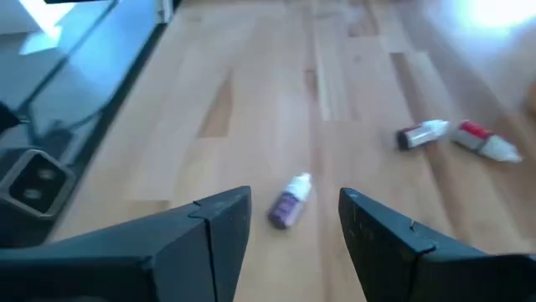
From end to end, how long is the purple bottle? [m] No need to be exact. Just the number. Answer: 0.05
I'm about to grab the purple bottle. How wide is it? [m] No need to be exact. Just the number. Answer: 0.02
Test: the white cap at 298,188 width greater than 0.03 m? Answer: no
